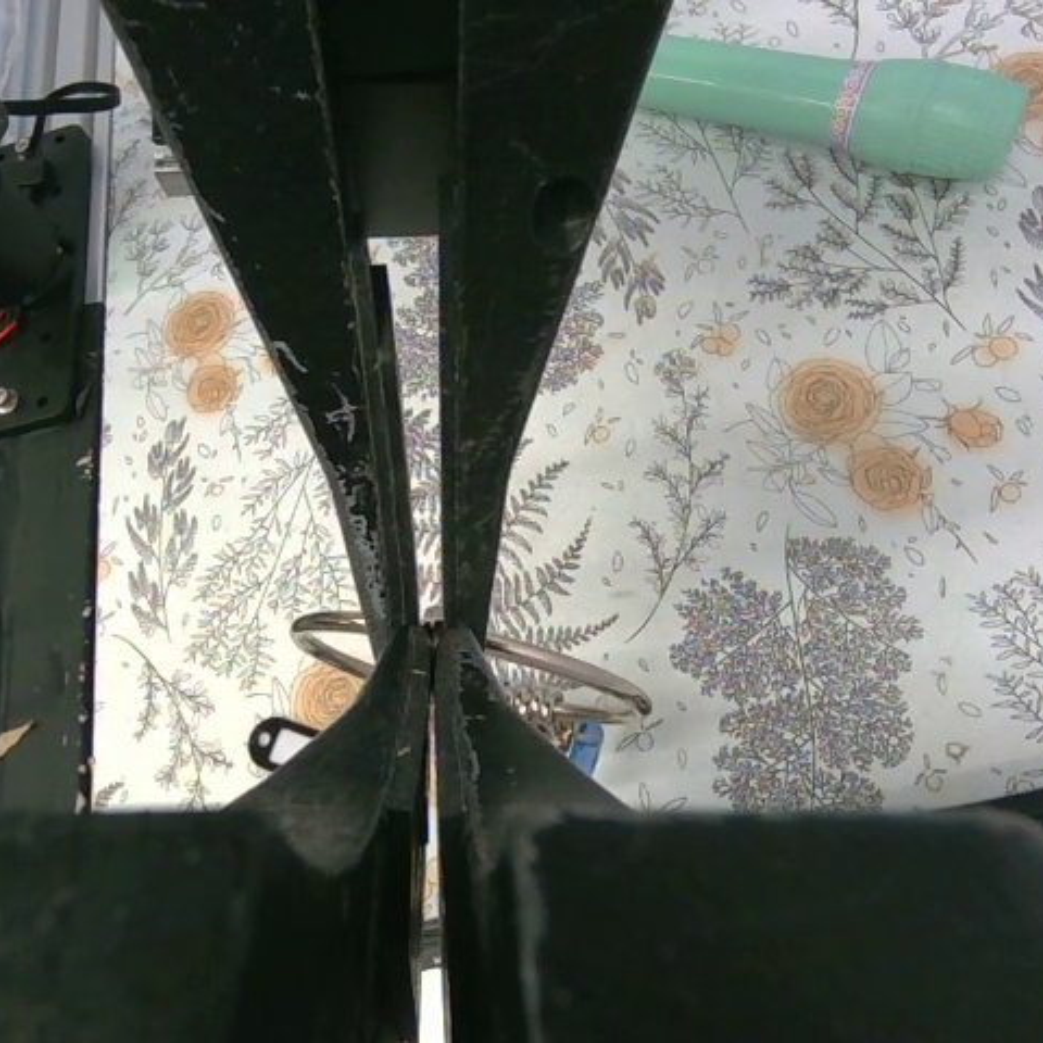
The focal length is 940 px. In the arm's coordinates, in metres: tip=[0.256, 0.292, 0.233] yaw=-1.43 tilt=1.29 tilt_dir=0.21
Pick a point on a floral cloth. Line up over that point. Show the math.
Floral cloth: pixel (933, 505)
Spot straight below the gripper: (582, 812)
Gap right in the picture ~ 0.143 m
Gap up in the picture ~ 0.109 m
Picture right, in the arm's axes = (cos(yaw), sin(yaw)) = (cos(-1.43), sin(-1.43)) = (0.140, -0.990)
Picture up, in the arm's axes = (-sin(yaw), cos(yaw)) = (0.990, 0.140)
Move = gap right * picture right + gap up * picture up = 0.143 * (0.140, -0.990) + 0.109 * (0.990, 0.140) = (0.128, -0.126) m
Target = tip + move = (0.256, 0.292) + (0.128, -0.126) = (0.384, 0.166) m
Length of the move = sqrt(0.128**2 + (-0.126)**2) = 0.180 m
Lined up already (within 0.02 m)? 0.180 >= 0.02, so no
